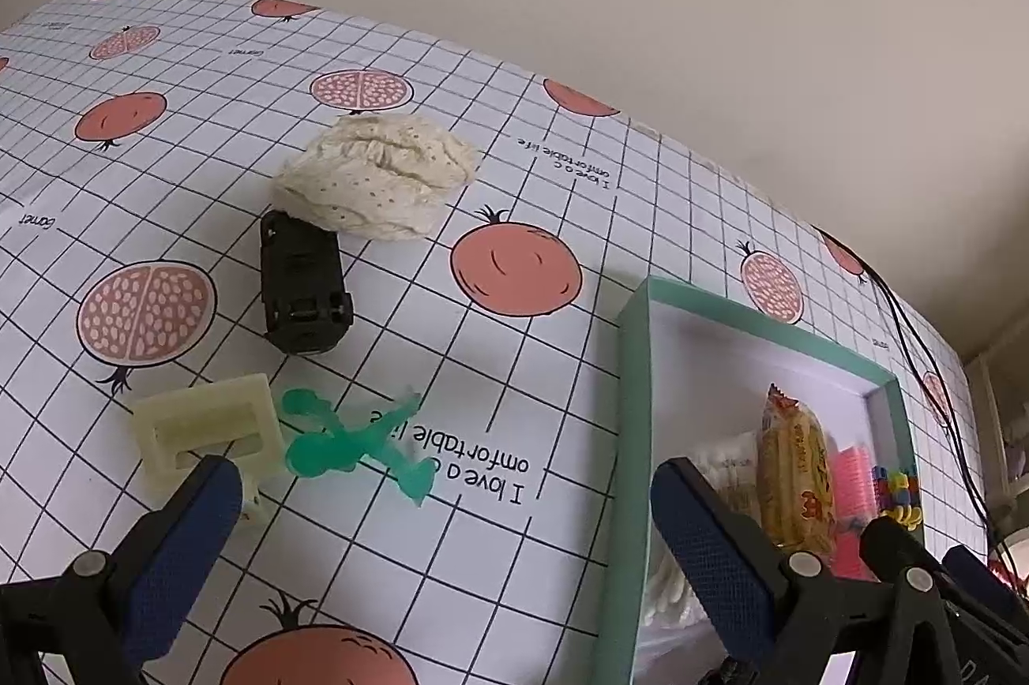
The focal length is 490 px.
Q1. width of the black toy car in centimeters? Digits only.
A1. 3.4

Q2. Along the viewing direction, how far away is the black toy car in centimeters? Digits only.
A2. 18.5

